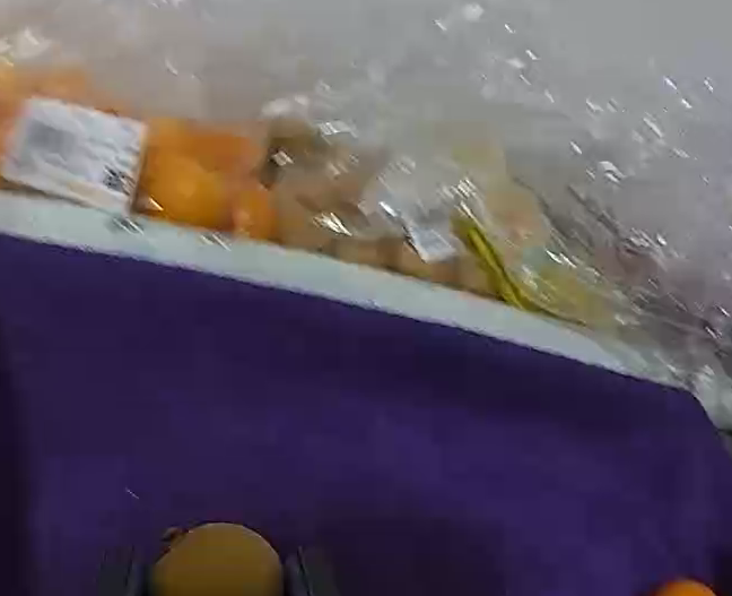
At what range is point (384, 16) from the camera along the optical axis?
0.318 meters

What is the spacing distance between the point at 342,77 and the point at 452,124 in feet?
0.185

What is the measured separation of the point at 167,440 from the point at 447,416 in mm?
108

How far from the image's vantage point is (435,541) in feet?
0.686

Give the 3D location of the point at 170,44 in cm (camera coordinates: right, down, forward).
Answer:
(-8.0, -11.3, 28.2)

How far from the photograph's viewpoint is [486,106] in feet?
1.114

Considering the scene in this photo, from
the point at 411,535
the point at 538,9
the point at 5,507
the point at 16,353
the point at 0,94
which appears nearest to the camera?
the point at 5,507

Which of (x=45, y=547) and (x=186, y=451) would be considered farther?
(x=186, y=451)

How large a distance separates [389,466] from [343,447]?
0.66 inches

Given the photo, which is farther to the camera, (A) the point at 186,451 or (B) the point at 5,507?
(A) the point at 186,451

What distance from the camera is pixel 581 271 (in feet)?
1.085

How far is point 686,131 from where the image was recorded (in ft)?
1.223

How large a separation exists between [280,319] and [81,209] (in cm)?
7.8

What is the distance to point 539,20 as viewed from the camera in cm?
35.5

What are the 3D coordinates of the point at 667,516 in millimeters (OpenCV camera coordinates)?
(136, 88, 273)

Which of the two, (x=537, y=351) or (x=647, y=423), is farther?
(x=647, y=423)

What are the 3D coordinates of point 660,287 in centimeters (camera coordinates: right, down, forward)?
(15.5, -0.9, 34.1)

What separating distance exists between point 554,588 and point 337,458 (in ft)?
0.290

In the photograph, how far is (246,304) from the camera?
21.3 cm

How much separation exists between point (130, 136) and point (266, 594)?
0.204m

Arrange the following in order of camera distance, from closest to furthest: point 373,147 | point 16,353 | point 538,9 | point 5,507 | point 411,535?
point 5,507 < point 16,353 < point 411,535 < point 373,147 < point 538,9

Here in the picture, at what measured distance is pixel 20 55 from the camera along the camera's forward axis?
0.261 meters

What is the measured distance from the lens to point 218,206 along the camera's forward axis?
27.0cm
